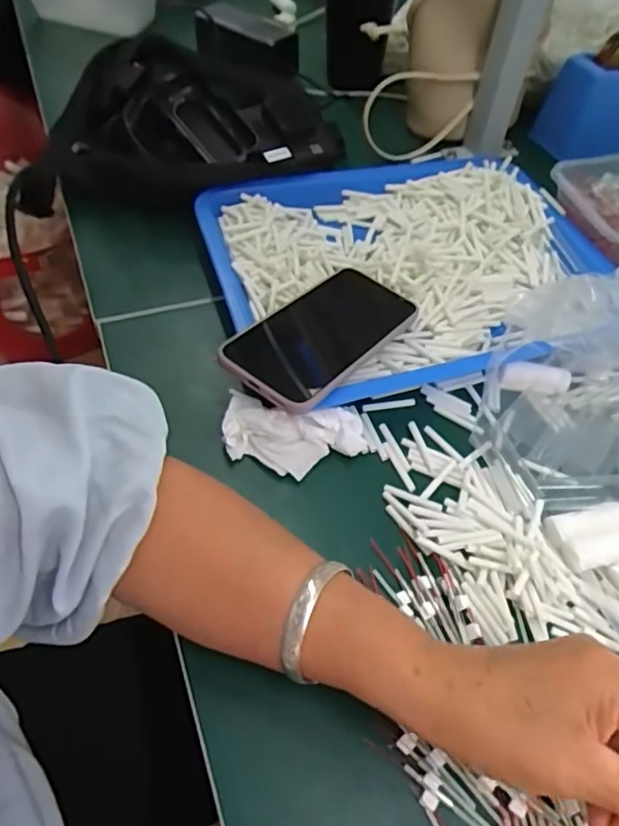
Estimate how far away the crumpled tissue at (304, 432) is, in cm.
39.8
